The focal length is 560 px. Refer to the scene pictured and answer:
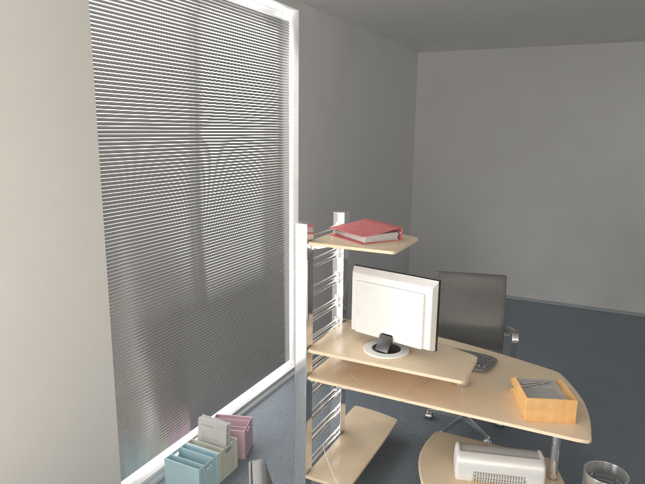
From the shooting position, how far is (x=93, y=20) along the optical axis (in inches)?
105

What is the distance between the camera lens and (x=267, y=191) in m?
4.23

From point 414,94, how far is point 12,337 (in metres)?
5.72

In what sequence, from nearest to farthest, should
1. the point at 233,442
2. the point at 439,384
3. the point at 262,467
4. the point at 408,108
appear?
the point at 262,467 < the point at 439,384 < the point at 233,442 < the point at 408,108

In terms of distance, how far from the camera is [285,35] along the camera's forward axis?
13.9 feet

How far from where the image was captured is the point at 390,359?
2864 mm

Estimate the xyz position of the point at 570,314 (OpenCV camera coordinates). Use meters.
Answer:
(2.84, 0.83, 6.39)

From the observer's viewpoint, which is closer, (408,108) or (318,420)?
(318,420)

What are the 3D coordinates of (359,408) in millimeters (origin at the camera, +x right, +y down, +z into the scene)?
(262, 1159, 3901)

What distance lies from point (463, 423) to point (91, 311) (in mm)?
2649

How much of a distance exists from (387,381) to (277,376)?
1795 millimetres

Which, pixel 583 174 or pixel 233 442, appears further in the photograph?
pixel 583 174

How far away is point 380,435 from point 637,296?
4302 mm

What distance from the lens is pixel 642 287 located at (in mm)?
6314

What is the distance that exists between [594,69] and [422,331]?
4.77 metres

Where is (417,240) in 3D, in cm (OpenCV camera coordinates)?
(51, -1, 299)

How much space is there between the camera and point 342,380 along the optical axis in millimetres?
2978

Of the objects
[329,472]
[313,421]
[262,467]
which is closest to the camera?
[262,467]

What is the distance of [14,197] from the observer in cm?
232

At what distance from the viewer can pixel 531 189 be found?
665 cm

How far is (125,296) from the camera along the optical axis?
9.94 feet

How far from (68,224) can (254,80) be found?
185 cm
